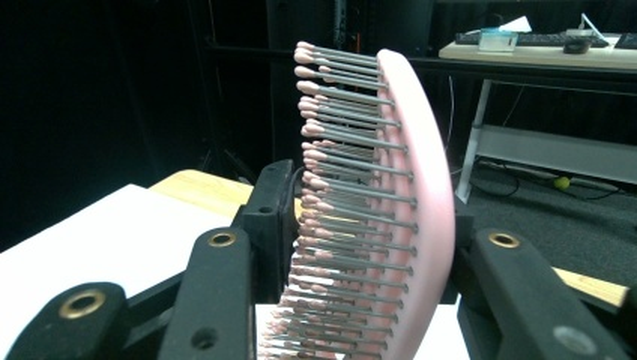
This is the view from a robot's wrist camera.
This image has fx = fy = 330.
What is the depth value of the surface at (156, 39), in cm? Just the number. 121.3
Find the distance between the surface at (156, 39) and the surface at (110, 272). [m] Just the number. 1.144
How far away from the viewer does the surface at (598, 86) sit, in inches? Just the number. 29.2
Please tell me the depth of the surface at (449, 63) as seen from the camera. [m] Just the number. 0.871
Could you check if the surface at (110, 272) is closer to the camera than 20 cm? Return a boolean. false
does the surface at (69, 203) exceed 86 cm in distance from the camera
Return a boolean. true
